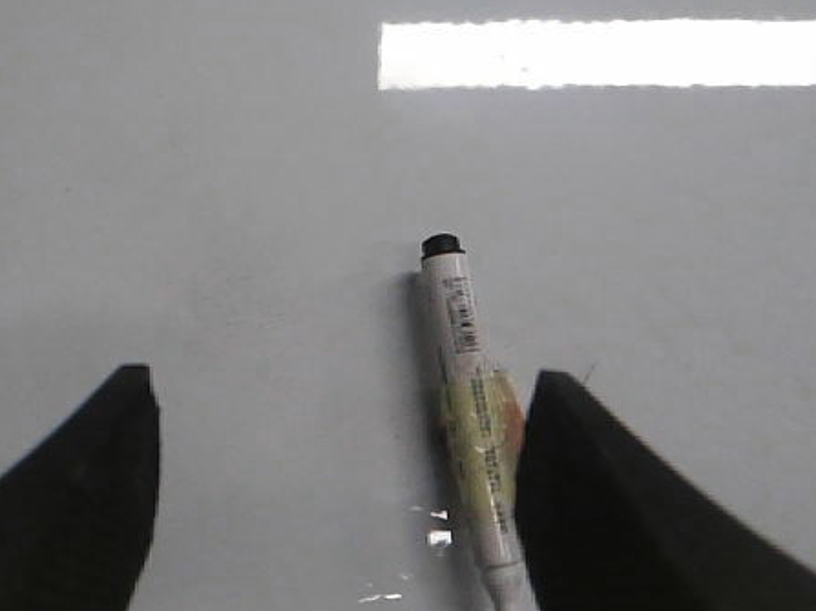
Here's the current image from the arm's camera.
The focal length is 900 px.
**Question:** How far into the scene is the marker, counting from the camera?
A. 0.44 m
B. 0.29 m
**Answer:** B.

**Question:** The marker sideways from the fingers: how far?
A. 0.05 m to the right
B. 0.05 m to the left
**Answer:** A.

